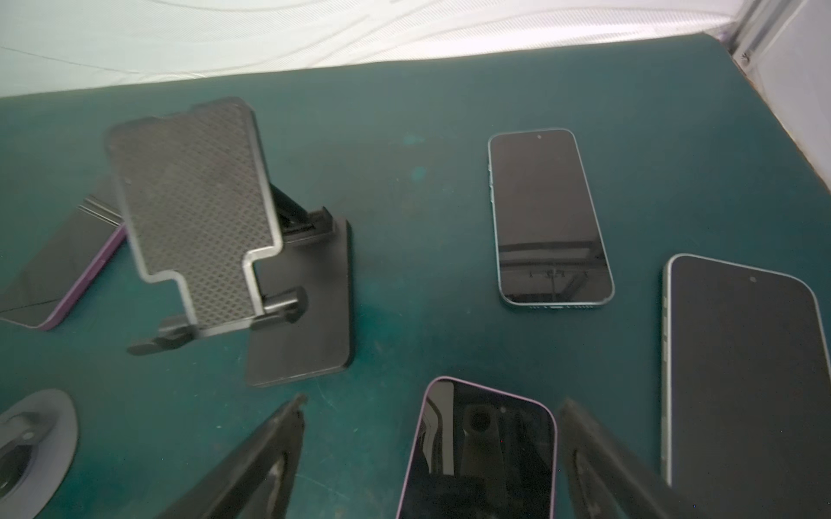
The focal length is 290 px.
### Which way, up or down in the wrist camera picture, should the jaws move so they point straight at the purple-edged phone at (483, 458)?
down

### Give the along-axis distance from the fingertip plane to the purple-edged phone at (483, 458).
about 2.8 cm

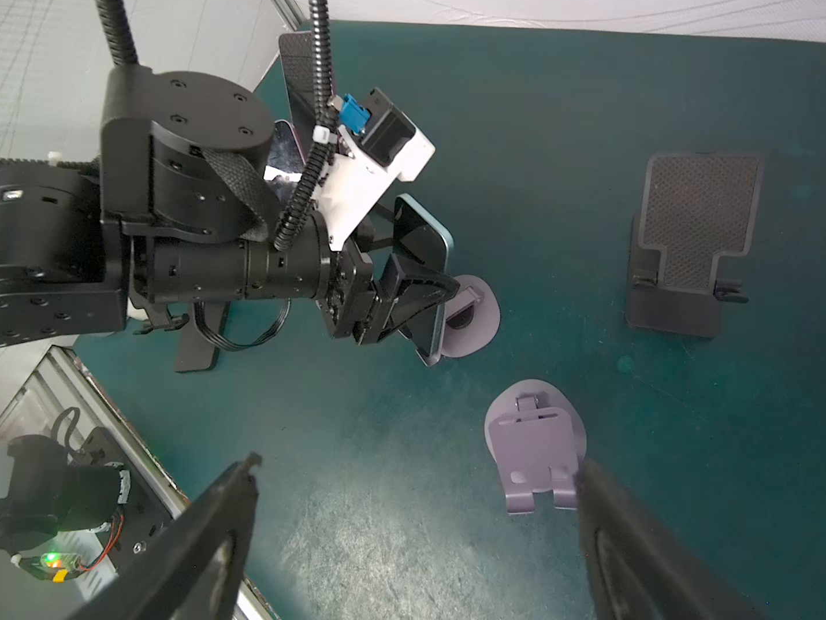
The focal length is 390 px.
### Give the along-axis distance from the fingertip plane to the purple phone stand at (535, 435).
about 13.5 cm

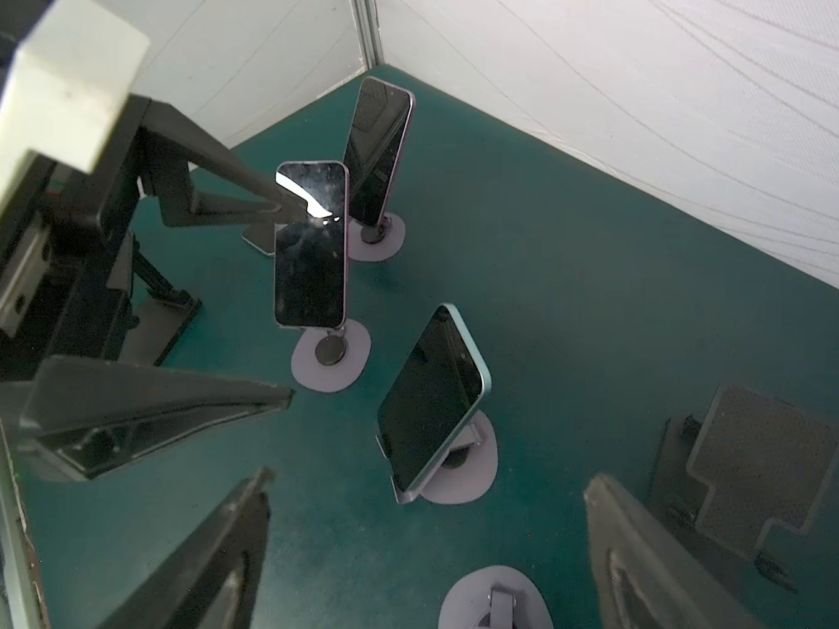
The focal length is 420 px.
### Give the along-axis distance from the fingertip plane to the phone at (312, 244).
about 29.7 cm

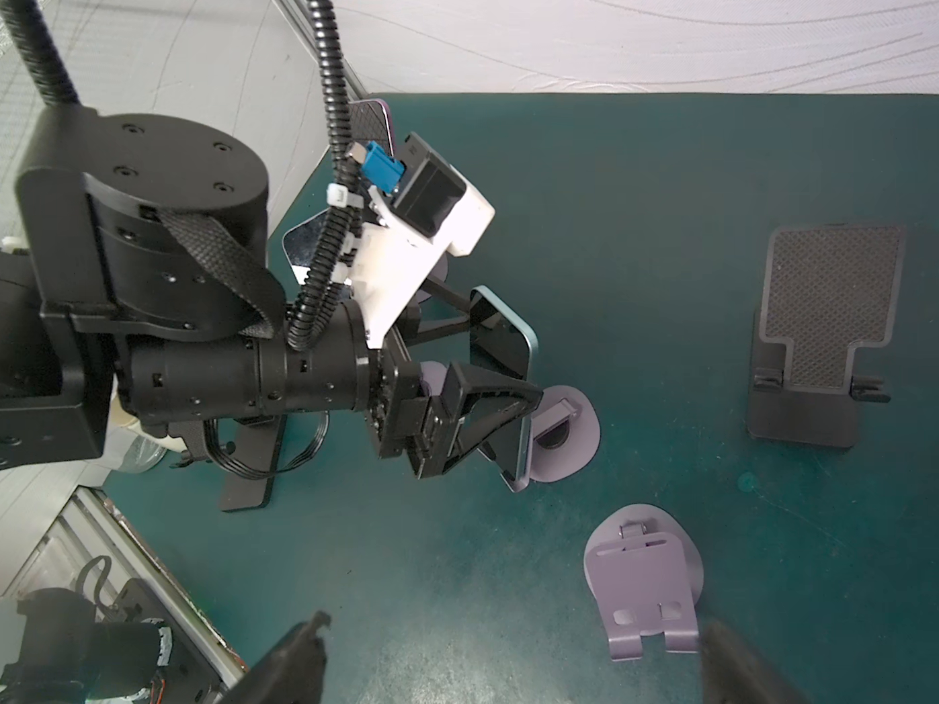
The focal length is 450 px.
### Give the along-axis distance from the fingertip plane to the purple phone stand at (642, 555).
about 13.8 cm

